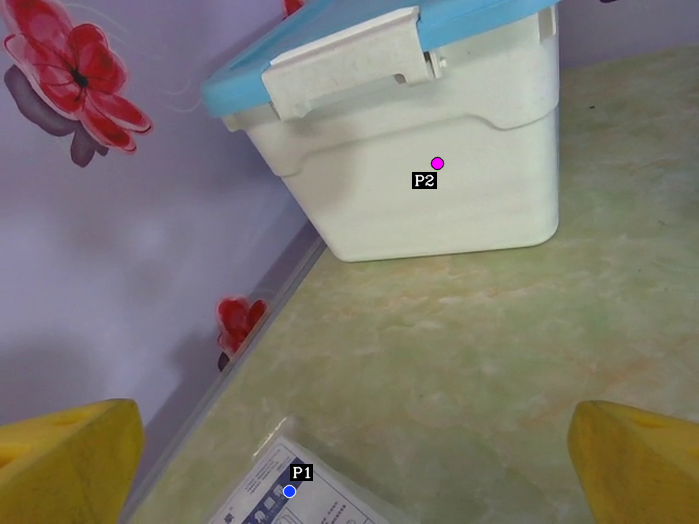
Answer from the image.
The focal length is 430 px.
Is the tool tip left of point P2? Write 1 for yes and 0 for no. 1
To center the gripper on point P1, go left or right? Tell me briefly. Hmm, left.
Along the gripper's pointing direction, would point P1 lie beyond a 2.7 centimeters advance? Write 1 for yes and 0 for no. 1
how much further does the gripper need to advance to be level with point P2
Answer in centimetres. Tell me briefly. 20.6 centimeters along the approach axis.
